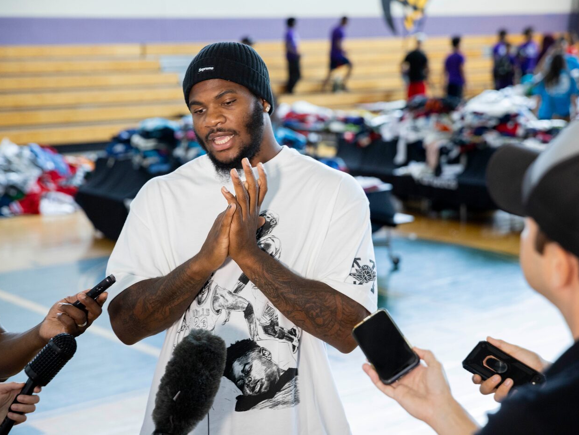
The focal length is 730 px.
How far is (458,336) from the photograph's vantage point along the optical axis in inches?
193

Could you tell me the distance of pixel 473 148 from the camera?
8446mm

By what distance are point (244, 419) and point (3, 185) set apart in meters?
8.69

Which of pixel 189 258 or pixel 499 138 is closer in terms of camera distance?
pixel 189 258

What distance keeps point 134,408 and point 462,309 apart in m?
2.63

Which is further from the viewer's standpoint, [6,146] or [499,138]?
[6,146]

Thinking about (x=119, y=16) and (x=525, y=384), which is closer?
(x=525, y=384)

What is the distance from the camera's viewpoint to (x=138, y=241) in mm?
1954

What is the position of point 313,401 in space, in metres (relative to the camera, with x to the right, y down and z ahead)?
(0.06, 0.46, 1.85)

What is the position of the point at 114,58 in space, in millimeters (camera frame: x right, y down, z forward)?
(-3744, -3391, 15722)

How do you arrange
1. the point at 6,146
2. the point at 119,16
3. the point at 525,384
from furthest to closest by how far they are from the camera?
the point at 119,16 > the point at 6,146 > the point at 525,384

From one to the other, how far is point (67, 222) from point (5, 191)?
1168 mm

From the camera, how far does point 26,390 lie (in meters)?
1.43

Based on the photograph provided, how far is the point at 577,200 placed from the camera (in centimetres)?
95

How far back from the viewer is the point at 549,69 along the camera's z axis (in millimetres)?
10842

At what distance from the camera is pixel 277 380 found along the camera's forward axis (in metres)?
1.82

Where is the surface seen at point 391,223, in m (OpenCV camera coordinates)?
(0.94, 0.06, 6.71)

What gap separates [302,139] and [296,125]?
3.38 m

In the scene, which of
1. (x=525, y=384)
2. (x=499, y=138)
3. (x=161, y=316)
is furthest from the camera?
(x=499, y=138)

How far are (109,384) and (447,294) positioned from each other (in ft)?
9.26

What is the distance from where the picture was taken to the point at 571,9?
26.0 m

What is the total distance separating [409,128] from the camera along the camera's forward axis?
9252 millimetres

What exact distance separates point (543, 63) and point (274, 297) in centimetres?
1457
